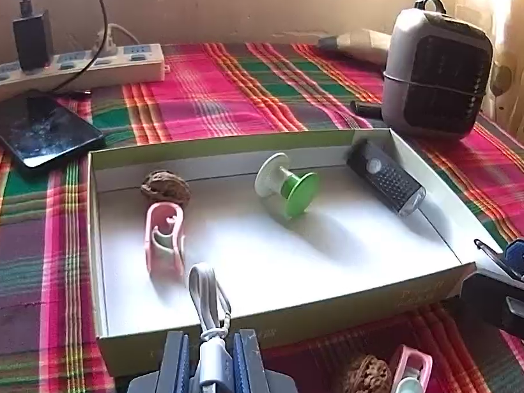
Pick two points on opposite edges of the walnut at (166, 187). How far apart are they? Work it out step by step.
Physical size ≈ 3.1 cm
Edges: (142, 183), (189, 191)
Size in pixels = √((189 - 142)² + (191 - 183)²) = 48 px
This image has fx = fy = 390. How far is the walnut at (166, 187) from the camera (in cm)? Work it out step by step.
Depth = focal length × physical size / size in pixels = 390 × 3.1 / 48 = 25.2 cm
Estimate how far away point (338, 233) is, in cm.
25.4
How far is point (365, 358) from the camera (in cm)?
16.8
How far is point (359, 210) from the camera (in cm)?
27.2
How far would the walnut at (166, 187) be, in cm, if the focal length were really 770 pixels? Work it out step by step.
Depth = focal length × physical size / size in pixels = 770 × 3.1 / 48 = 49.7 cm
